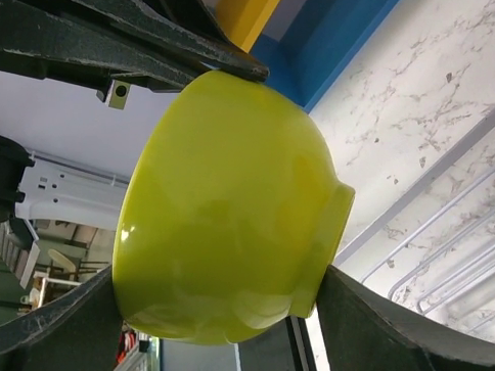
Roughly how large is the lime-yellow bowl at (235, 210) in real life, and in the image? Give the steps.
True span ~ 9.0 cm
Opposite edges: (189, 341), (276, 92)
Apparent span = sqrt((276 - 189)**2 + (341 - 92)**2) = 264 px
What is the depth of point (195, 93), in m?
0.125
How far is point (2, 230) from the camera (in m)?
0.910
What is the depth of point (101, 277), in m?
0.127
